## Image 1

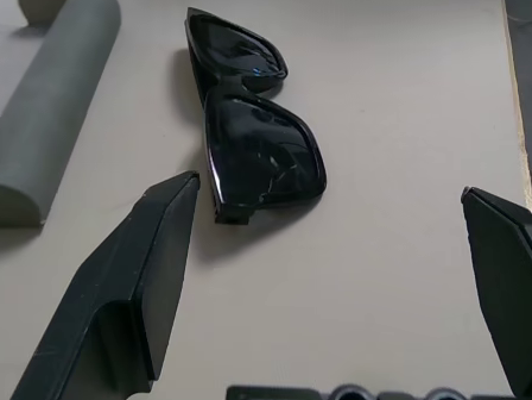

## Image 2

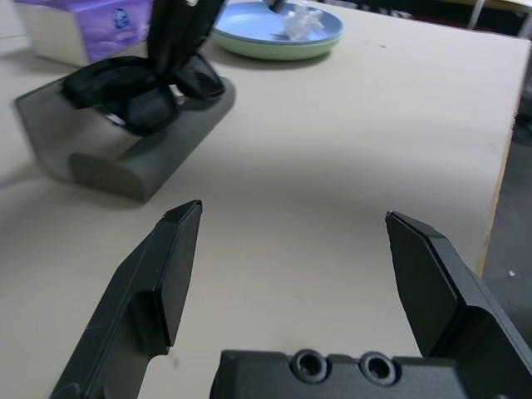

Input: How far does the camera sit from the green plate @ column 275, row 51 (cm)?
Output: approx. 40 cm
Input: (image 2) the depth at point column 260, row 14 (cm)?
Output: approx. 52 cm
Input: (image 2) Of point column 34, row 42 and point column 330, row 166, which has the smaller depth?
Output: point column 330, row 166
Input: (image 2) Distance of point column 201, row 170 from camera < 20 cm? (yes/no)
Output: no
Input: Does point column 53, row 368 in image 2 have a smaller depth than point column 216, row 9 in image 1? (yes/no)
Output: yes
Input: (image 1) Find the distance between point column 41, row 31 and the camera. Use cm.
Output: approx. 29 cm
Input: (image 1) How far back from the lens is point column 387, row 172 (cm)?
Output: approx. 21 cm
